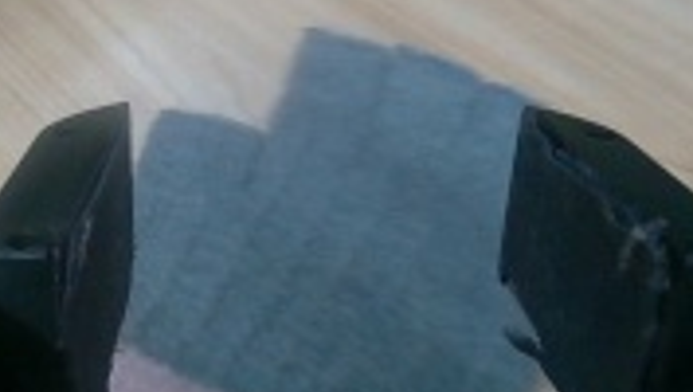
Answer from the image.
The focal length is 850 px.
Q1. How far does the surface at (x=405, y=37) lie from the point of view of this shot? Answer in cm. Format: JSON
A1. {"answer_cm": 24.2}

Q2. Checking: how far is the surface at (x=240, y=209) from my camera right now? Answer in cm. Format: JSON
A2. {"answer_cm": 20.1}

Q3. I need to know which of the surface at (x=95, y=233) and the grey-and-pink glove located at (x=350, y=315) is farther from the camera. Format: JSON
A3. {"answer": "grey-and-pink glove located at (x=350, y=315)"}

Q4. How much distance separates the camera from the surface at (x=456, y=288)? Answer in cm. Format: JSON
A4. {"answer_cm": 19.4}

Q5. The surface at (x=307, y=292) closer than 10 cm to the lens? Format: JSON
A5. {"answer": false}

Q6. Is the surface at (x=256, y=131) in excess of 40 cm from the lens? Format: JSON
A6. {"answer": false}

